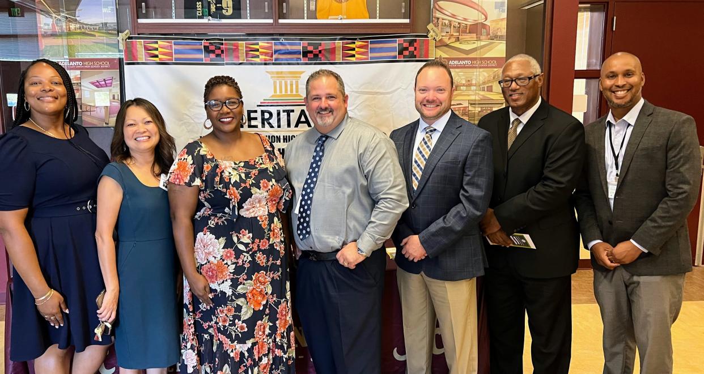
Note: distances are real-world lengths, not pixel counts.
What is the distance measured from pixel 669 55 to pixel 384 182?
3.98m

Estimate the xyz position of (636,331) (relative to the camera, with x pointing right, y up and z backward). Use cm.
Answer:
(132, -67, -228)

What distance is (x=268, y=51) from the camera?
3279 mm

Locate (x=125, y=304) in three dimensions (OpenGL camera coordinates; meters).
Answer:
(-0.94, -0.48, -2.03)

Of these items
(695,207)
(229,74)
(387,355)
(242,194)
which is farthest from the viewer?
(695,207)

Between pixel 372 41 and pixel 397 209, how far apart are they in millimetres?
1616

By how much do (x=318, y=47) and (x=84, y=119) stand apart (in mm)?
1720

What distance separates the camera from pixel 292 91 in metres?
3.32

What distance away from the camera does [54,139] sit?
202 cm

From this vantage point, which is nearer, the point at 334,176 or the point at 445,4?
the point at 334,176

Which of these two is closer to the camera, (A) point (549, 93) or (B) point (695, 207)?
(A) point (549, 93)

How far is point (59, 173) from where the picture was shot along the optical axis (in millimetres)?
1975

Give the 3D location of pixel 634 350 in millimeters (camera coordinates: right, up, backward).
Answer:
(1384, -801, -2402)

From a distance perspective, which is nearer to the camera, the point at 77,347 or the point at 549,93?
the point at 77,347

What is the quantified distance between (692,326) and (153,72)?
4128mm

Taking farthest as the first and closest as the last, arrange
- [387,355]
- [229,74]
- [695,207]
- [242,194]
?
[695,207] → [229,74] → [387,355] → [242,194]

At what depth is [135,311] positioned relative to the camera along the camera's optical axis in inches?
79.7

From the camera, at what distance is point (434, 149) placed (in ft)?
7.21

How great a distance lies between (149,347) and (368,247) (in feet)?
3.30

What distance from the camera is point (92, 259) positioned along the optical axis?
2.06m

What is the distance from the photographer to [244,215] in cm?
203

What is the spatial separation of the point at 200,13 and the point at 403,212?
2.07 m

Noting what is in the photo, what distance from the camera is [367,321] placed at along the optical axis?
2166 millimetres
